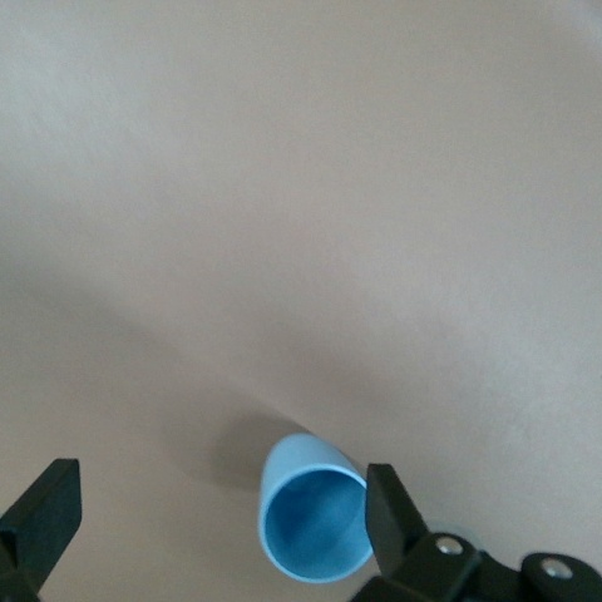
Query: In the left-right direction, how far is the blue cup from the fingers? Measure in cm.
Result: Right 6.7 cm
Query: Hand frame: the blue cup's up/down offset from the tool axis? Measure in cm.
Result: Down 12.1 cm
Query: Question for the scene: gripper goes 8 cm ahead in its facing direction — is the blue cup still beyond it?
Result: Yep
